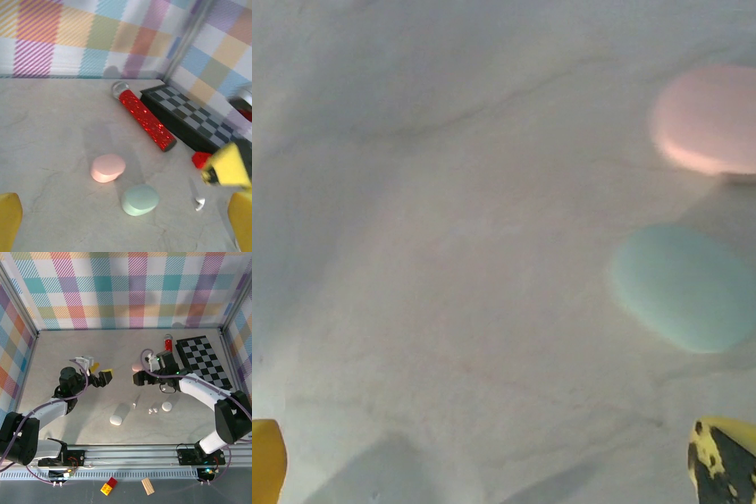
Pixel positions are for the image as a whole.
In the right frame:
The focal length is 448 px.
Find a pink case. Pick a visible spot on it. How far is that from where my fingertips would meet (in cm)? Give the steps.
Where the fingertips would meet: pixel (485, 442), depth ≈ 9.3 cm
Pink case: pixel (733, 119), depth ≈ 17.6 cm
Forward = object depth - fingertip depth = 17.6 - 9.3 = 8.3 cm
Right of the fingertips ≈ 10.1 cm
Down from the fingertips ≈ -9.7 cm
Distance = sqrt(forward^2 + right^2 + down^2) = sqrt(8.3^2 + 10.1^2 + (-9.7)^2) = 16.3 cm
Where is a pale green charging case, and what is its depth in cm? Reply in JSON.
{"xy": [688, 287], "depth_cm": 17.0}
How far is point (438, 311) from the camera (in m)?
0.25
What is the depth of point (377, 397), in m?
0.26
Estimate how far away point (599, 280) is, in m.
0.21
